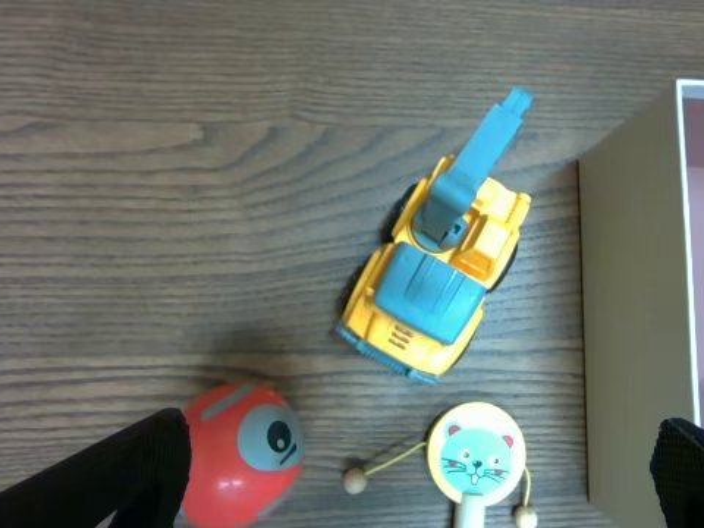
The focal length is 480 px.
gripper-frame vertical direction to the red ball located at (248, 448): down
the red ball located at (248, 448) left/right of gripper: left
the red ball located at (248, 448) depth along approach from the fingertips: 0.064 m
